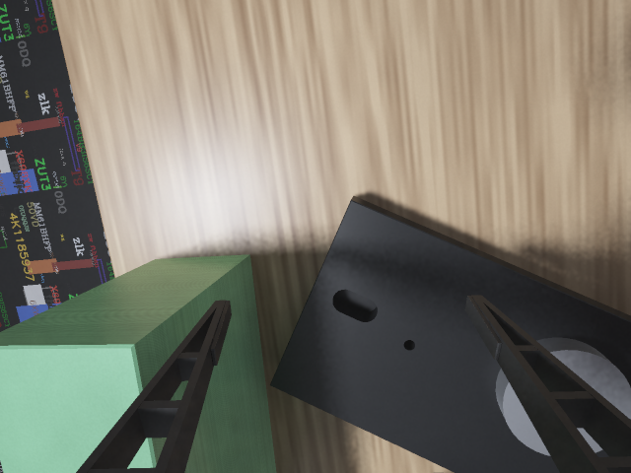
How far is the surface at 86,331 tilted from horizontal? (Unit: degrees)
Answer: 90
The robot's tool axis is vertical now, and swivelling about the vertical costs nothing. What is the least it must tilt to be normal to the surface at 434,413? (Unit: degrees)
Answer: 0
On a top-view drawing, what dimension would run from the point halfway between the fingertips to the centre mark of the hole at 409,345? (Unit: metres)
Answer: 0.048
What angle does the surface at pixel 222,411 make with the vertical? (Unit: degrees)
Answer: 0
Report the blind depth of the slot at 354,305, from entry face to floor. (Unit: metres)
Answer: 0.013
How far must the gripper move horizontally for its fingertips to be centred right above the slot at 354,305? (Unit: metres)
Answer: 0.021
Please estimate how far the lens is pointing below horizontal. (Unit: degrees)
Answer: 75
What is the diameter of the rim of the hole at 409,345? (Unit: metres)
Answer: 0.006
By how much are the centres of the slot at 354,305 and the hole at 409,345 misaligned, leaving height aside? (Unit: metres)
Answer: 0.033
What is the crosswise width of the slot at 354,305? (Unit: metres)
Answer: 0.013
